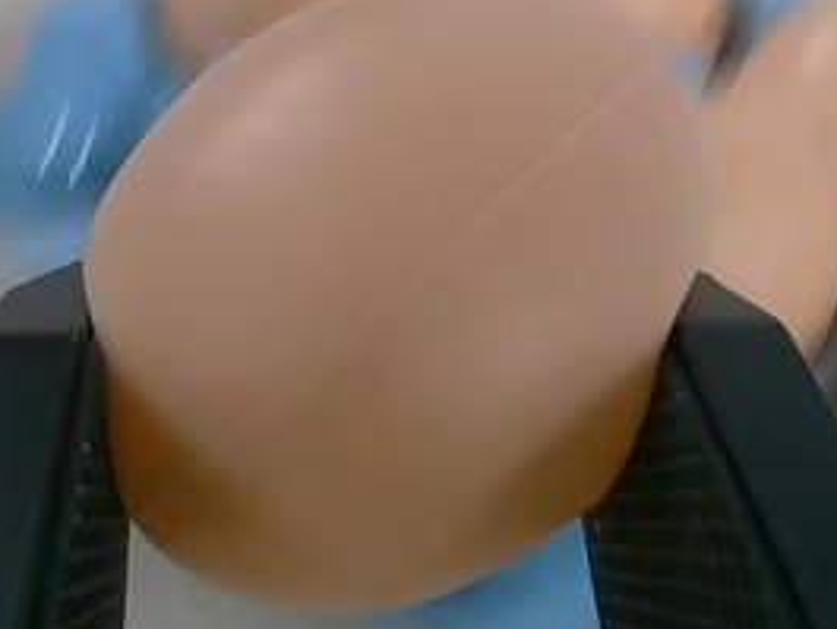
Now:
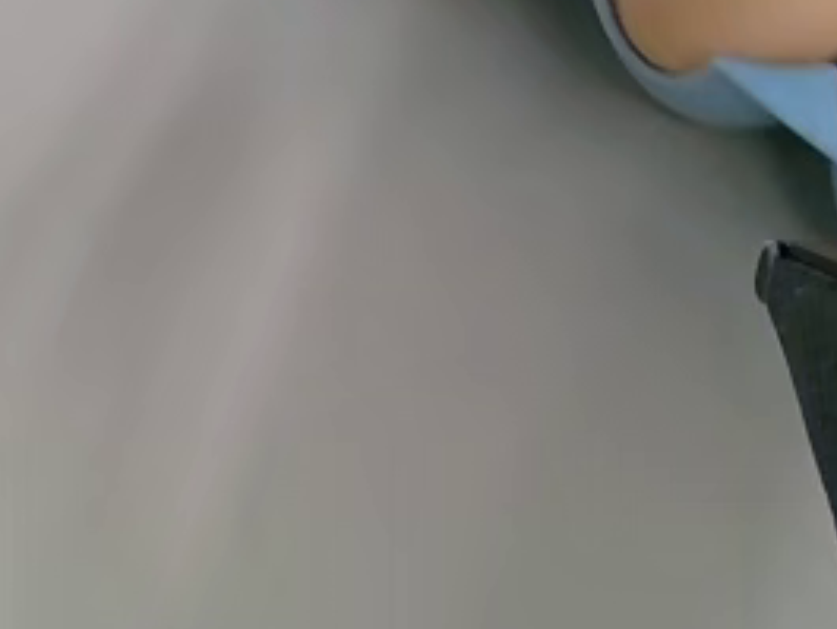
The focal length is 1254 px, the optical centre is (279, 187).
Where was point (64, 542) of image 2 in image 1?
out of view
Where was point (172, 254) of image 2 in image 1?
out of view
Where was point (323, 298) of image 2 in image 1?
out of view
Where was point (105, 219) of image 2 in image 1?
out of view
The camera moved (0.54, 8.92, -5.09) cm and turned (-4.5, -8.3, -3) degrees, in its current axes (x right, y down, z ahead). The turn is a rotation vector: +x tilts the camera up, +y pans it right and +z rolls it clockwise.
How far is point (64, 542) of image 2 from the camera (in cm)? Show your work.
In image 1: out of view, so can't triangulate
Estimated depth ~ 16.7 cm
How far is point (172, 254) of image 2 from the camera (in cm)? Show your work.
In image 1: out of view, so can't triangulate
Estimated depth ~ 19.5 cm
